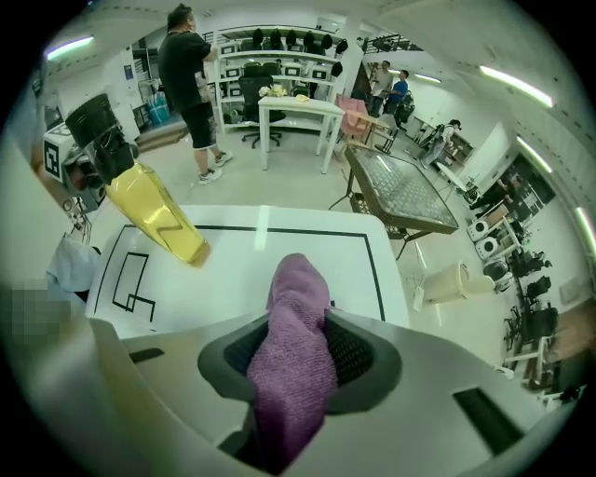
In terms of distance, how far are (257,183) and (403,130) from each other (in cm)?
569.1

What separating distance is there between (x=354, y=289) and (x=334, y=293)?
0.101 ft

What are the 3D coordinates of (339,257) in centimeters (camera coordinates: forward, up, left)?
(21.1, -2.5, -5.7)

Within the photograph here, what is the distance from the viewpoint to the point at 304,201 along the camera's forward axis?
1393 mm

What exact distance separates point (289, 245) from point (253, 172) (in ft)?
5.483

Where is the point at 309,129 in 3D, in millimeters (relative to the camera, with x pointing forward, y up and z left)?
(2560, 2399, -163)

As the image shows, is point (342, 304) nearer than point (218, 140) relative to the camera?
Yes

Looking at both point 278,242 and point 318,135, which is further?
point 318,135

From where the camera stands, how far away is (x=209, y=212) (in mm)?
219

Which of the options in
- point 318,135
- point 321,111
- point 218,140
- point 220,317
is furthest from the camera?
point 318,135

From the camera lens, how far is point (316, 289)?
9.8cm

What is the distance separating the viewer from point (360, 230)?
0.241 m

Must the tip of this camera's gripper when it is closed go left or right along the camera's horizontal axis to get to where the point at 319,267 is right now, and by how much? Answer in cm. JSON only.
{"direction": "right", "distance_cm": 3.3}

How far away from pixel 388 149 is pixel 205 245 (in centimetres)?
343.8

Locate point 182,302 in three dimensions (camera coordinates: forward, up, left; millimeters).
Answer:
(147, -82, 160)

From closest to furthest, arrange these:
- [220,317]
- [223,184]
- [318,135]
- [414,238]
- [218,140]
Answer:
1. [220,317]
2. [414,238]
3. [223,184]
4. [218,140]
5. [318,135]

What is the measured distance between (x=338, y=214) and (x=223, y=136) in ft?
9.936

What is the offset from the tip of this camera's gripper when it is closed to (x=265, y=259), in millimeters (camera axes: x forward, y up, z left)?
(88, 27, 44)

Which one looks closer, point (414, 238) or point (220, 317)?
point (220, 317)

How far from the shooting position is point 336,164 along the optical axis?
1878 mm

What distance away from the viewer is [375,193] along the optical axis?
53.9 cm

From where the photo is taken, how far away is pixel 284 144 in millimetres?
2021

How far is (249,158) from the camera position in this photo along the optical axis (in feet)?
5.579

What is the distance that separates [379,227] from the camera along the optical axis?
0.251 meters

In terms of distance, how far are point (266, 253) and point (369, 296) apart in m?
0.161

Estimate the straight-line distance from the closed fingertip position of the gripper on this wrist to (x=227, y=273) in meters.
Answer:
0.118

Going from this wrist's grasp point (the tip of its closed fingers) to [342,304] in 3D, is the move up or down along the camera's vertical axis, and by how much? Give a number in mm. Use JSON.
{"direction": "down", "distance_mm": 32}
